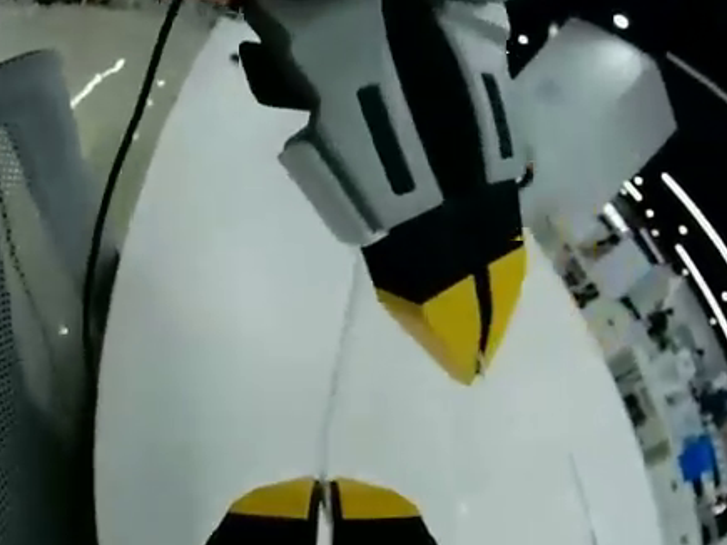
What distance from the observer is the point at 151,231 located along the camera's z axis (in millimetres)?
252

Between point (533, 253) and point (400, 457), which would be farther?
point (533, 253)

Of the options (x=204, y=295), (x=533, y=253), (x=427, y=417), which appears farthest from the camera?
(x=533, y=253)

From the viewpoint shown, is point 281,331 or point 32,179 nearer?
point 32,179

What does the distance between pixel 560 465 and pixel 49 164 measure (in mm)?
629

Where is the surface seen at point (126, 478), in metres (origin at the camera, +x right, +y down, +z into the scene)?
(-0.124, 0.108, 0.132)

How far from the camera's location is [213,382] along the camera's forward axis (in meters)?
0.206

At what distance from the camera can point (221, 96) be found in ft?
1.664

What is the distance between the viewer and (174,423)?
0.563 ft

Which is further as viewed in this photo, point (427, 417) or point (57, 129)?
point (427, 417)

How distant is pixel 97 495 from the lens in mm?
115

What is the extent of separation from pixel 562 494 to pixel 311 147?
508 mm

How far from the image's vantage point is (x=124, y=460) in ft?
0.454

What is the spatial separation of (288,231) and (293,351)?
143 millimetres

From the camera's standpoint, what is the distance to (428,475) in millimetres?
257

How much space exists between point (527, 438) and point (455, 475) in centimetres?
16.6

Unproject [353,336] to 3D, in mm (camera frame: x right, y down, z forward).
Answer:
(-9, 58, 312)

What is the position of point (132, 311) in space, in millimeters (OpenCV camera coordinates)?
(-154, 24, 200)

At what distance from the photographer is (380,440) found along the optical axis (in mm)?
254

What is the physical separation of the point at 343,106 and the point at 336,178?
0.017 metres

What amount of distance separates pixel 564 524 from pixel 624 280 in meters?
2.190

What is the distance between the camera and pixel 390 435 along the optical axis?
0.262 metres

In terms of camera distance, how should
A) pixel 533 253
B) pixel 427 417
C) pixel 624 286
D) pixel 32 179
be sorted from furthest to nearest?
pixel 624 286 > pixel 533 253 > pixel 427 417 > pixel 32 179
